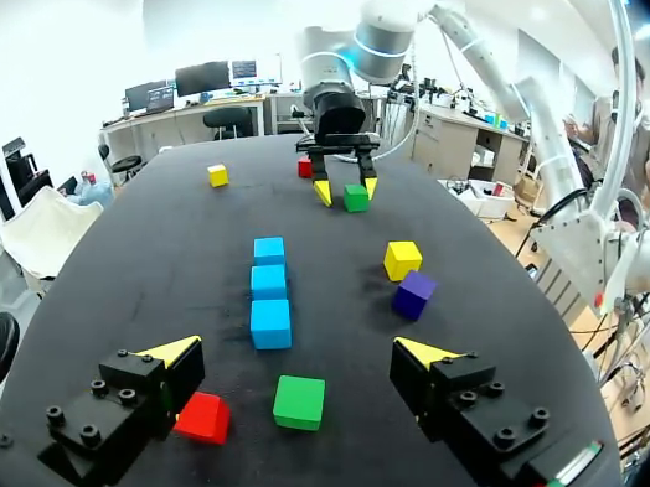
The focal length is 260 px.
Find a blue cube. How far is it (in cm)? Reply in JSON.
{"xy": [272, 332], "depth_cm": 19.4}
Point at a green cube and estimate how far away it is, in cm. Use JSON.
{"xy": [299, 395], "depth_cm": 14.9}
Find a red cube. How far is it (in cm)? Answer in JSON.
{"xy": [202, 420], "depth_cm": 13.1}
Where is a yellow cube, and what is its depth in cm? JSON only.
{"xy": [403, 258], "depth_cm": 25.2}
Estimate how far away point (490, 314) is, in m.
0.221
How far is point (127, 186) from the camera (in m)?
0.501
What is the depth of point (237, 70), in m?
2.342
